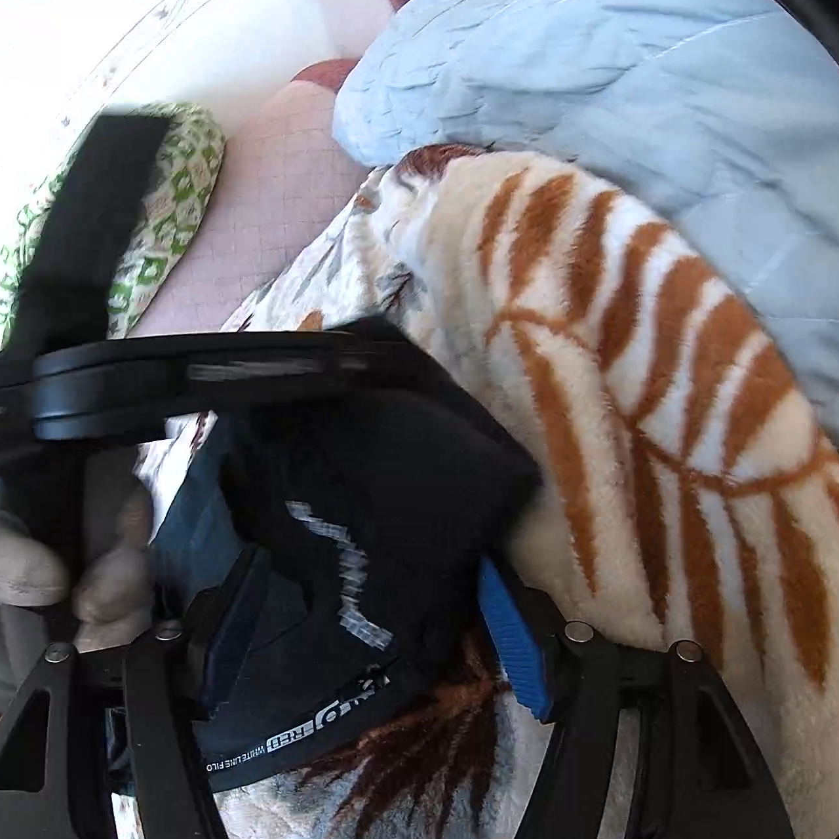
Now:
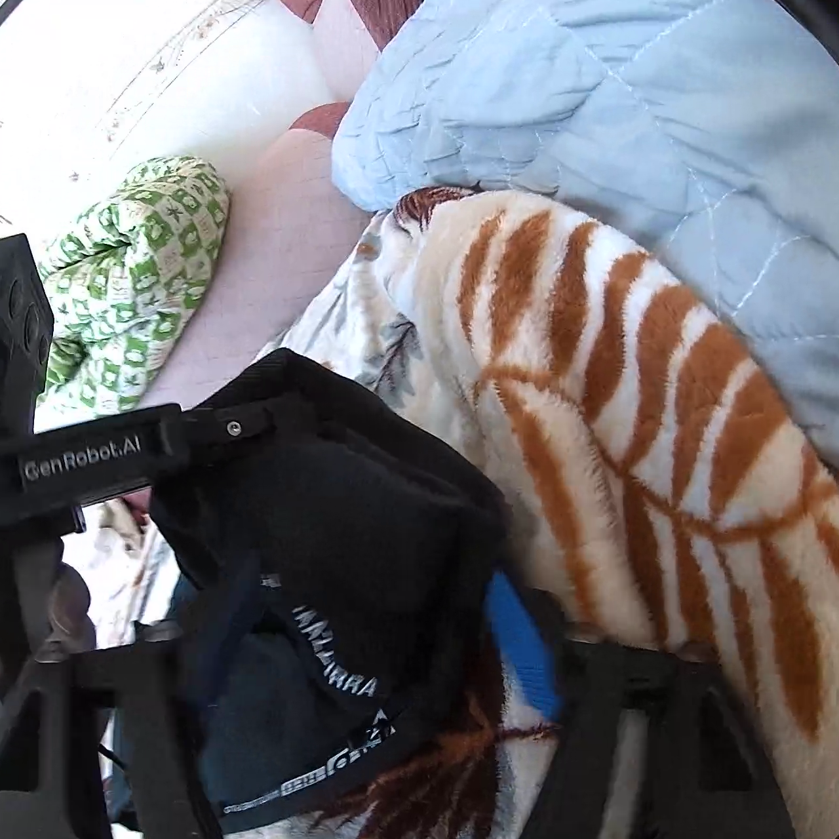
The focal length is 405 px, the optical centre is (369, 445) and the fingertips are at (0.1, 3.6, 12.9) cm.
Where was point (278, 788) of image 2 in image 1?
[263, 744]
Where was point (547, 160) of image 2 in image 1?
[571, 129]
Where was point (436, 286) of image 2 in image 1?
[453, 234]
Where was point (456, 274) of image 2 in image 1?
[477, 222]
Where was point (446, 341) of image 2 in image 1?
[460, 288]
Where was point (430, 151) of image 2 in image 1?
[446, 109]
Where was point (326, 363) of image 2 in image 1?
[317, 312]
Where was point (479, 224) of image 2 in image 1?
[502, 178]
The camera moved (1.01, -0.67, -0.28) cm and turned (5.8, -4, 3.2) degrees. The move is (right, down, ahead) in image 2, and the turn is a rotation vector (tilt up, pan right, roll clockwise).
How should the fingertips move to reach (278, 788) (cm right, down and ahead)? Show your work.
Match in image 1: (263, 744)
Lens distortion: too large to triangulate
Depth by eye ≈ 11.4 cm
Right of the camera ≈ -3.6 cm
Down from the camera ≈ 13.6 cm
From the fingertips = (right, down, depth) - fingertips = (-3.6, 13.6, 11.4) - (0.1, 3.6, 12.9) = (-3.7, 10.0, -1.5) cm
Would closing now pinch that exact spot? no
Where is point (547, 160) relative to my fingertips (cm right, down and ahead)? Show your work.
Match in image 1: (571, 129)
Lens distortion: too large to triangulate
Depth by eye ≈ 11.3 cm
Right of the camera ≈ 6.7 cm
Down from the camera ≈ -10.7 cm
From the fingertips = (right, down, depth) - fingertips = (6.7, -10.7, 11.3) - (0.1, 3.6, 12.9) = (6.6, -14.3, -1.6) cm
Would closing now pinch that exact spot? no
